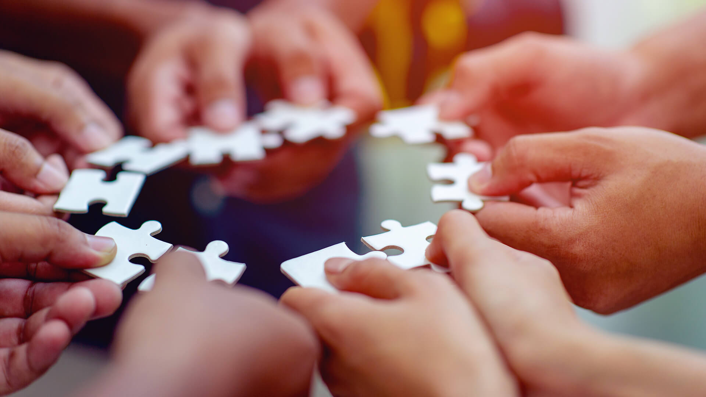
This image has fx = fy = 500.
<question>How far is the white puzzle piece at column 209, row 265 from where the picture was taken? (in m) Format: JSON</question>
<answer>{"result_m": 0.201}</answer>
